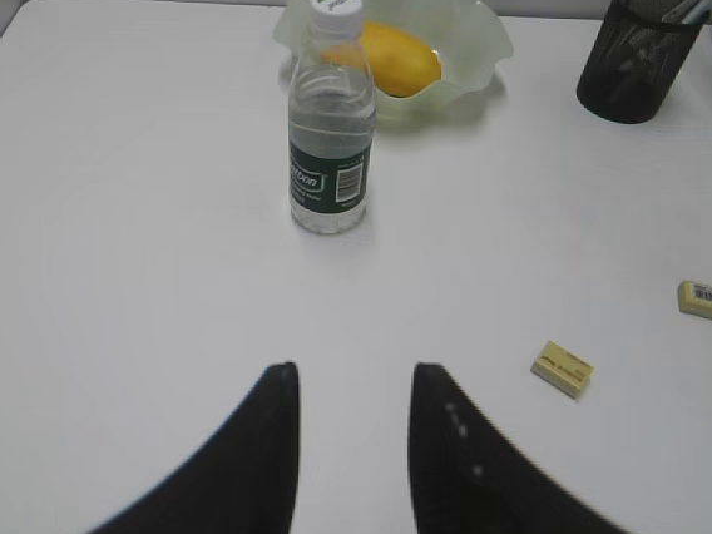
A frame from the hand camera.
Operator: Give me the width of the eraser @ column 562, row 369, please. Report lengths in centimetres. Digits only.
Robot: 2.4
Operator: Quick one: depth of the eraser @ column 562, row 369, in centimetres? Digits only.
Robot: 39.1
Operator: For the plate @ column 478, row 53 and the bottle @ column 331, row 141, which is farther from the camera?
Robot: plate
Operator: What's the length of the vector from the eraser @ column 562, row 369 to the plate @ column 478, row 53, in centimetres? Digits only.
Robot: 34.0
